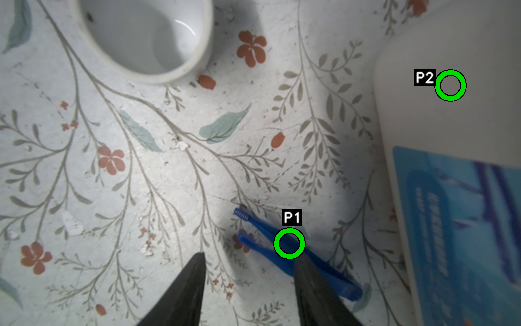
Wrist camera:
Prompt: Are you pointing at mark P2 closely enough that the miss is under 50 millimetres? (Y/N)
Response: N

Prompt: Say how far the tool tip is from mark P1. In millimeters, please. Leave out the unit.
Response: 32

